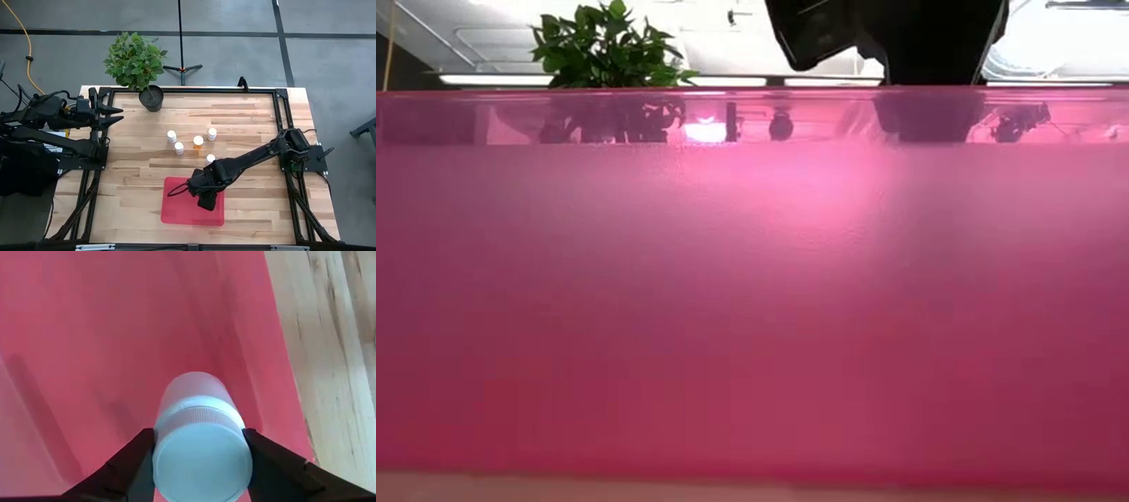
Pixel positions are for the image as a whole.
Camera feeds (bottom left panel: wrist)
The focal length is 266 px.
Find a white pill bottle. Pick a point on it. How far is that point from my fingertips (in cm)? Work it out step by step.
Where the fingertips would meet: at (203, 438), depth: about 10.9 cm
White pill bottle: at (197, 422), depth: about 8.6 cm
Forward = object depth - fingertip depth = 8.6 - 10.9 = -2.3 cm
Right of the fingertips: about -0.4 cm
Down from the fingertips: about -0.9 cm
Straight-line distance = sqrt(forward^2 + right^2 + down^2) = sqrt((-2.3)^2 + (-0.4)^2 + (-0.9)^2) = 2.5 cm
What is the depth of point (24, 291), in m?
0.179
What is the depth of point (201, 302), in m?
0.172
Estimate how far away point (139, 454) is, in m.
0.081
